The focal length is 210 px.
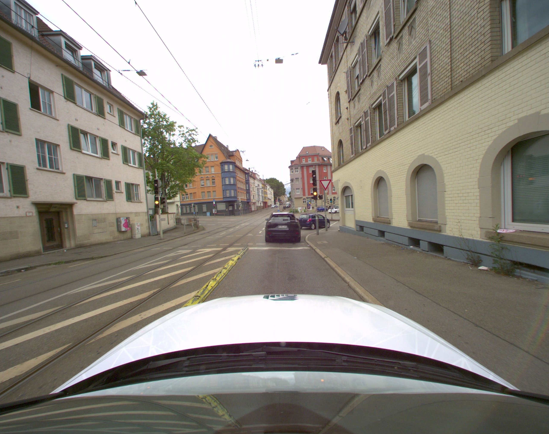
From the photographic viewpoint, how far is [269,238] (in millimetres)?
10975

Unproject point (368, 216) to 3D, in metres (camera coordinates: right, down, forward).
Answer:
(4.60, -0.04, 10.11)

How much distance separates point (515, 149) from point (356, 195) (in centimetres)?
748

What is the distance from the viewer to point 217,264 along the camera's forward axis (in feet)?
21.8

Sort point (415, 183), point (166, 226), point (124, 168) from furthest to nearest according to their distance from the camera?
point (166, 226) → point (124, 168) → point (415, 183)

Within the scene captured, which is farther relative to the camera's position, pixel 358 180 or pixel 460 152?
pixel 358 180

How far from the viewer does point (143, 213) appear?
61.6 feet

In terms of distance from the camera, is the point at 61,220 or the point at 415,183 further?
the point at 61,220

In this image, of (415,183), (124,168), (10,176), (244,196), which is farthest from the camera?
(244,196)

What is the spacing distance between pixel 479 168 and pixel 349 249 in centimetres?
438

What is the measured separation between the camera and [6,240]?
370 inches

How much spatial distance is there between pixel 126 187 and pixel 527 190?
69.6ft

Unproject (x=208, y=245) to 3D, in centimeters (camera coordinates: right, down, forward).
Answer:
(-346, 147, 1102)

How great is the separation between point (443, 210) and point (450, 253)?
3.63 ft

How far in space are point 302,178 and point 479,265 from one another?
64.6 m

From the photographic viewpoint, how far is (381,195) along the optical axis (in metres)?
9.12

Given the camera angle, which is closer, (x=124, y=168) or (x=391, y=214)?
(x=391, y=214)

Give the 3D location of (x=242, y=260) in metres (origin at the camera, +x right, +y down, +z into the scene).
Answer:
(-1.08, 1.46, 7.10)

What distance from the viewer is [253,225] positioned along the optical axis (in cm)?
2423

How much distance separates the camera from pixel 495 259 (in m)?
4.10

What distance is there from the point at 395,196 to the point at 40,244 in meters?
16.7

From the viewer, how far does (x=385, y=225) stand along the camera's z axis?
8.45 metres

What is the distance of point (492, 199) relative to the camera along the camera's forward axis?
167 inches
